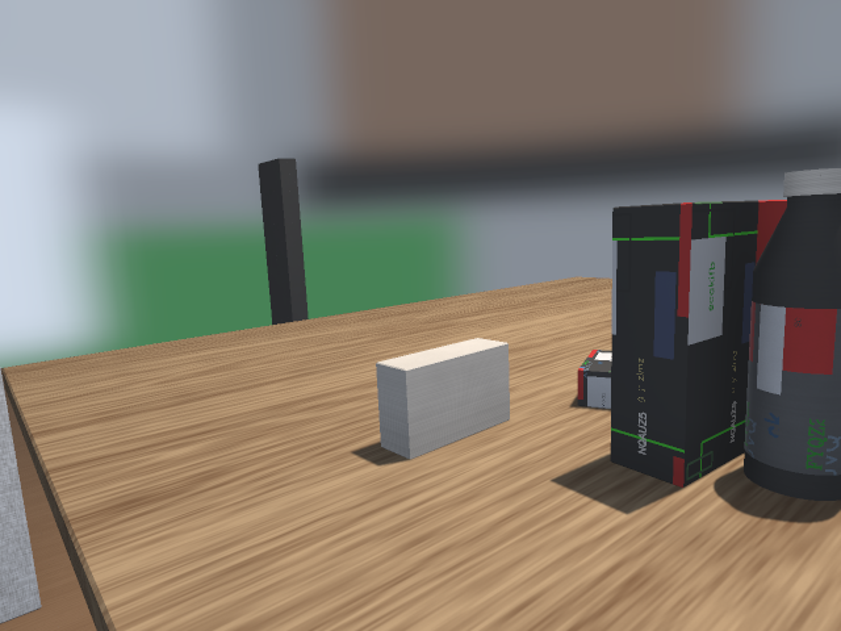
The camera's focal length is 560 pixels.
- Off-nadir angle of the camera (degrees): 81
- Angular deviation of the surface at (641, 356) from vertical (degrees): 0
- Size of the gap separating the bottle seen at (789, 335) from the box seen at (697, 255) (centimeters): 0.8
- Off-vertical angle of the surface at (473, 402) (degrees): 0
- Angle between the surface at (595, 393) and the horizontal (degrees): 90
